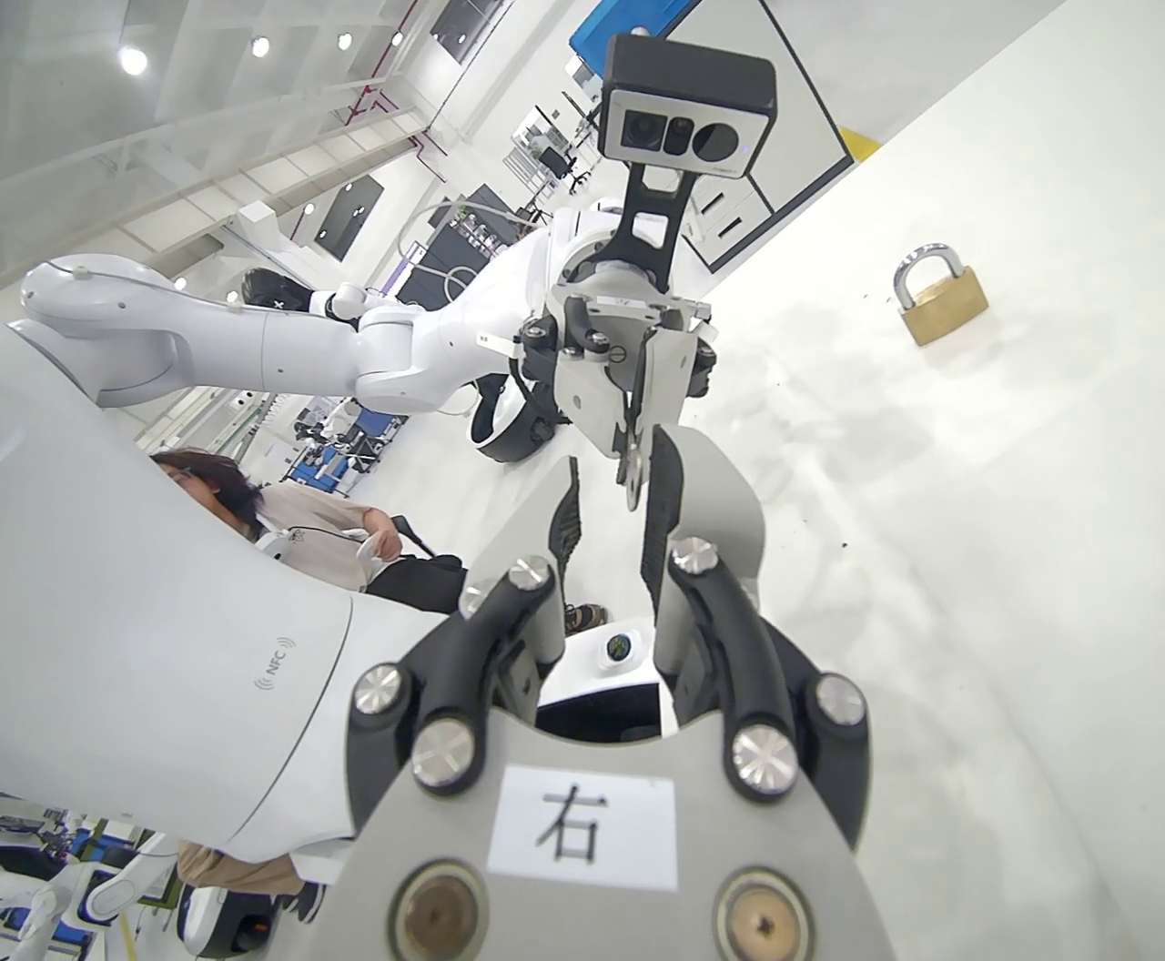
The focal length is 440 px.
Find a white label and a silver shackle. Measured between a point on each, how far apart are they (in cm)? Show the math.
White label: at (560, 825), depth ≈ 5.0 cm
Silver shackle: at (924, 251), depth ≈ 25.4 cm
Difference in the image plane ≈ 26.1 cm
Depth difference = 25.4 - 5.0 = 20.4 cm
Straight-line distance = √(difference in the image plane² + depth difference²) = √(26.1² + 20.4²) = 33.1 cm
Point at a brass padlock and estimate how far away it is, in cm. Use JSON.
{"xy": [940, 308], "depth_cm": 26.8}
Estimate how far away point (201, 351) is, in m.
0.382
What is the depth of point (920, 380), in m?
0.274
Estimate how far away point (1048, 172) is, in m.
0.275
